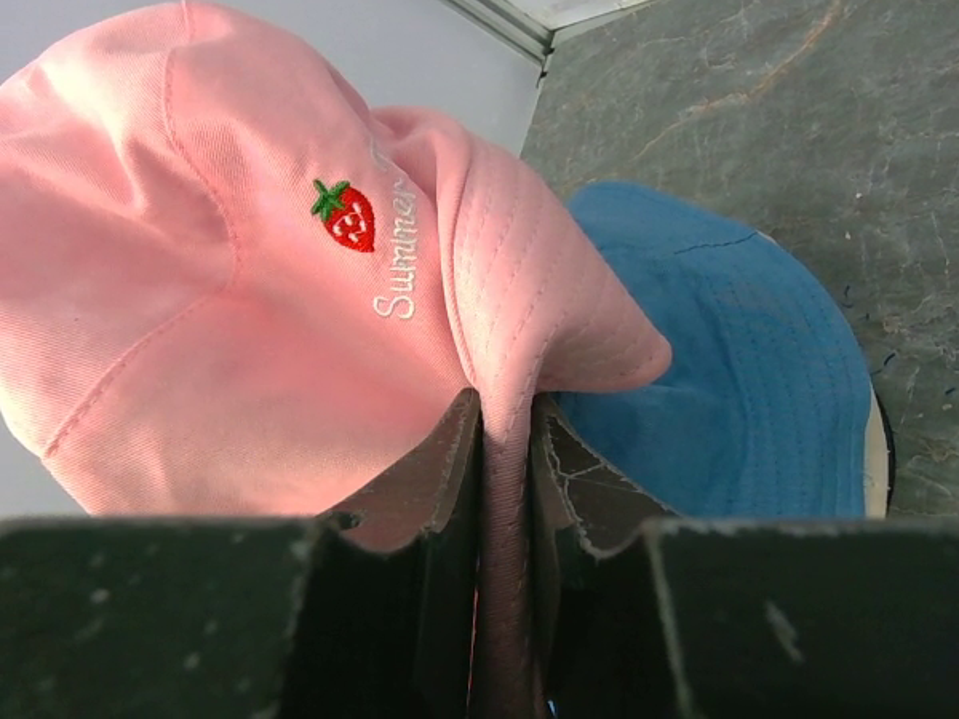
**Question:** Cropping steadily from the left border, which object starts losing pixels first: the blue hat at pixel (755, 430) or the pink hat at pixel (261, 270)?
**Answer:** The pink hat

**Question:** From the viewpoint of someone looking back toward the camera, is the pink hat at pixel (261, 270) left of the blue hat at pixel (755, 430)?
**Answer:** No

